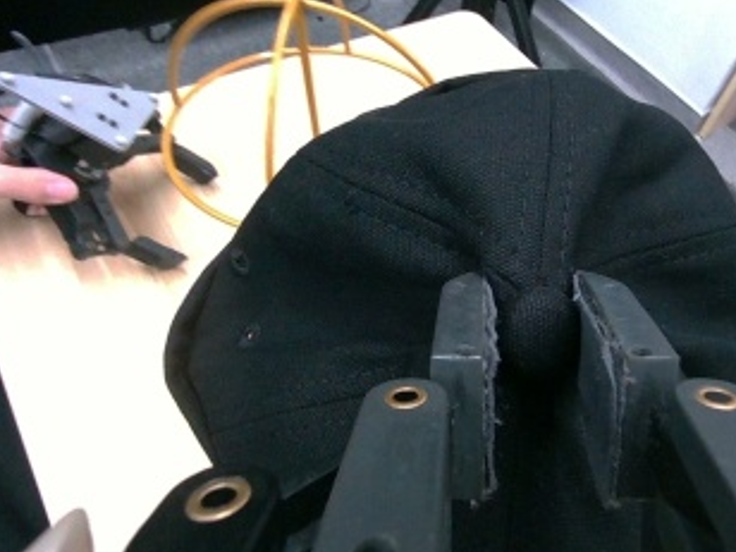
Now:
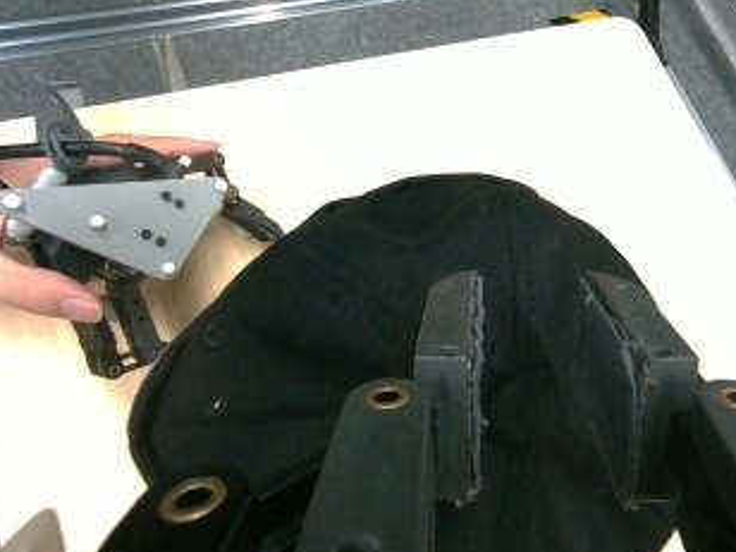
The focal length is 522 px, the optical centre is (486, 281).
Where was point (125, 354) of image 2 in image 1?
[99, 242]
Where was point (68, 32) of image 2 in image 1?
hidden
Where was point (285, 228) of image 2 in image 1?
[220, 175]
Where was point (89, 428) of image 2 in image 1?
[79, 324]
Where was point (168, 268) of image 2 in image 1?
[120, 139]
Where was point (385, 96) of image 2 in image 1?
[287, 85]
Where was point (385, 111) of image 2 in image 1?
[288, 93]
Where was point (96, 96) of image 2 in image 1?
hidden
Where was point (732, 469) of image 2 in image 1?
on the gripper
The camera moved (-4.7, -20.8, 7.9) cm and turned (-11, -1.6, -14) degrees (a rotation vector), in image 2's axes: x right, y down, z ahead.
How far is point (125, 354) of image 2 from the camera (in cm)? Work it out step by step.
Same point in image 1: (99, 242)
Lens distortion: small
Corrected for the turn = (99, 242) rotated by (11, 1.6, 14) degrees = (136, 46)
Shift in y = 46 - 354 = -308 px
Pixels from centre = 46 - 281 = -235 px
Depth = (focal length * move down - pixels from centre * move ahead) / shift = (522 * (-20.8) - (-235) * 7.9) / (-308) = (-10857.6 - (-1856.5)) / (-308) = -9001.1 / (-308) = 29.2 cm
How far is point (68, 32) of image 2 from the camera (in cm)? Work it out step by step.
Same point in image 1: hidden, so can't triangulate
Depth: about 104.3 cm
